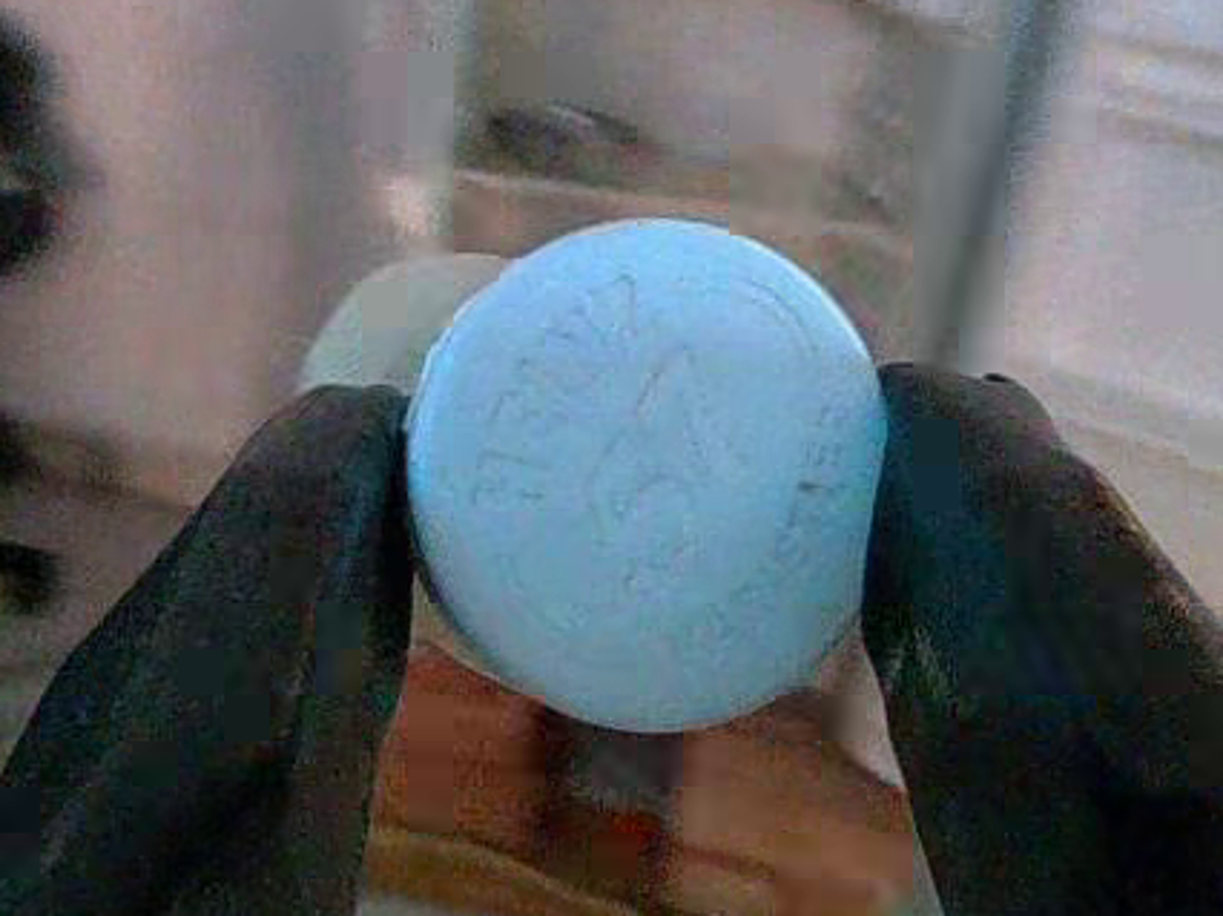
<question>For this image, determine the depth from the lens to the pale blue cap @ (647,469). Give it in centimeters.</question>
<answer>8.9</answer>
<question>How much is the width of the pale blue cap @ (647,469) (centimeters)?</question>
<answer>3.7</answer>
